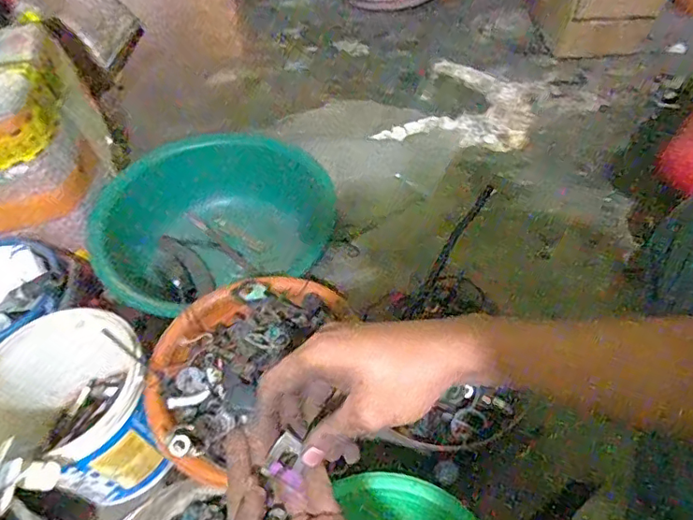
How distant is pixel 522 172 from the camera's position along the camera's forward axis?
0.972 metres

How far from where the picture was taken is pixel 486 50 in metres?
1.204

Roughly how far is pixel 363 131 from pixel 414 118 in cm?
11.6

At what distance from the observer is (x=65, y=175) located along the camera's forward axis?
0.748m

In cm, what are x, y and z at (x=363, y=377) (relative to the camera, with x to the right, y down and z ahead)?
(1.1, 7.4, 33.3)

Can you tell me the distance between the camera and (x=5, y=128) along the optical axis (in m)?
0.654

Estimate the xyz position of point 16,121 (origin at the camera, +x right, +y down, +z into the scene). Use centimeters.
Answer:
(-39.6, -16.7, 66.0)

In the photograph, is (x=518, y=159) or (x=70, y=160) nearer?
(x=70, y=160)

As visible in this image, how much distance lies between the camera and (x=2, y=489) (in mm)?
491

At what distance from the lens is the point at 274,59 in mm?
1210

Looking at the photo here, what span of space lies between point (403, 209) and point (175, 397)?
49.9 centimetres

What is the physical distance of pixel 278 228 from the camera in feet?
3.100

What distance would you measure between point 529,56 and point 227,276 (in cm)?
81.2

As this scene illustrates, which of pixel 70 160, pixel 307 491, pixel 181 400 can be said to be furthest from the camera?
pixel 70 160

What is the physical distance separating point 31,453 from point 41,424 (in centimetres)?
20.4

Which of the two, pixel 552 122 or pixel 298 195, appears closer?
pixel 298 195

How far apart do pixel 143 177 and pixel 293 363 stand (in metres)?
0.630

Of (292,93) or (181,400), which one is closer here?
(181,400)

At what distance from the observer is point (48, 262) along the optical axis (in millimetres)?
757

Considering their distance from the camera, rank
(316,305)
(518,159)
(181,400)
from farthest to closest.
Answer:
(518,159) > (316,305) > (181,400)

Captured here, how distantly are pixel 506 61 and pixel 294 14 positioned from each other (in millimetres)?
517

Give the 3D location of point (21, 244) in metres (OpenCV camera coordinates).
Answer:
(-0.449, -0.021, 0.760)

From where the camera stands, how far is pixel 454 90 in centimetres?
112.7
